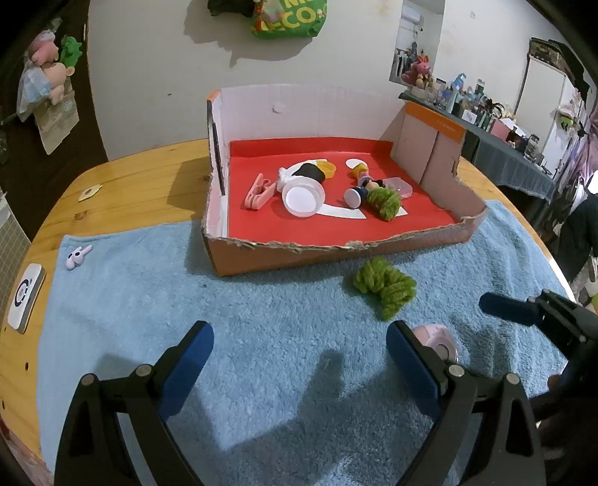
The spot at (203,222) sits 5.5 inches from the camera.
The spot at (181,107) sits 36.1 inches from the camera.
The spot at (364,234) sits 8.1 inches from the camera.
The spot at (270,264) sits 6.4 inches from the camera.
